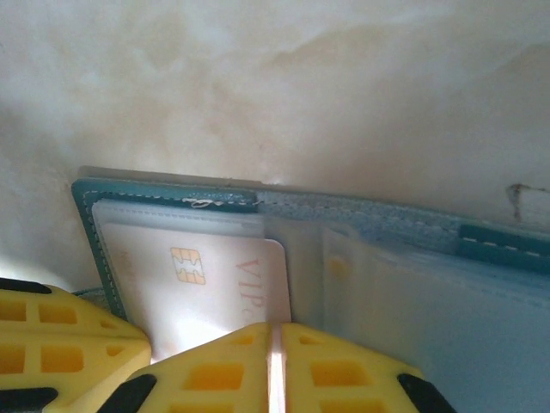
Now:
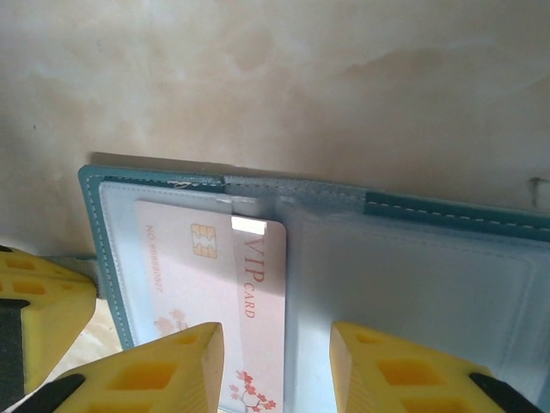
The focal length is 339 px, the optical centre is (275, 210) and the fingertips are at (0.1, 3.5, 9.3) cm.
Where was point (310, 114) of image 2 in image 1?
[240, 115]
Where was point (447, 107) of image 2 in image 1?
[400, 98]
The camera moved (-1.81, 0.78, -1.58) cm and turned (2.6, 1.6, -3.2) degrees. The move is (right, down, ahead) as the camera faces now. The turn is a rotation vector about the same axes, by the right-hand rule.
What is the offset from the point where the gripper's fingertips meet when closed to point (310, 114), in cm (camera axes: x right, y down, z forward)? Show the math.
Same point in image 1: (240, 115)
Lens distortion: small
With the camera's turn undone = (240, 115) rotated by (-2.6, -1.6, 3.2) degrees = (236, 129)
Shift in x = 236 - 310 = -74 px
Pixels from centre = 236 - 275 = -39 px
Depth = (focal length × move right - pixels from centre × move ahead) / shift = (339 × (-1.81) - (-39) × (-1.58)) / (-74) = (-613.59 - 61.62) / (-74) = -675.21 / (-74) = 9.1 cm
Right of the camera = (x - centre x) × depth / focal length = (310 - 275) × 9.1 / 339 = 0.9 cm
Down from the camera = (y - centre y) × depth / focal length = (114 - 210) × 9.1 / 339 = -2.6 cm
From the fingertips = (right, down, depth) - fingertips = (0.9, -2.6, 9.1) - (0.1, 3.5, 9.3) = (0.8, -6.1, -0.2) cm
Between the fingers? no
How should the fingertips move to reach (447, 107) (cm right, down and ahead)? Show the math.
Same point in image 1: (400, 98)
Lens distortion: small
With the camera's turn undone = (400, 98) rotated by (-2.6, -1.6, 3.2) degrees = (393, 123)
Shift in x = 393 - 447 = -54 px
Pixels from centre = 393 - 275 = 118 px
Depth = (focal length × move right - pixels from centre × move ahead) / shift = (339 × (-1.81) - 118 × (-1.58)) / (-54) = (-613.59 - (-186.44)) / (-54) = -427.15 / (-54) = 7.9 cm
Right of the camera = (x - centre x) × depth / focal length = (447 - 275) × 7.9 / 339 = 4.0 cm
Down from the camera = (y - centre y) × depth / focal length = (107 - 210) × 7.9 / 339 = -2.4 cm
From the fingertips = (right, down, depth) - fingertips = (4.0, -2.4, 7.9) - (0.1, 3.5, 9.3) = (3.9, -5.9, -1.4) cm
Between the fingers? no
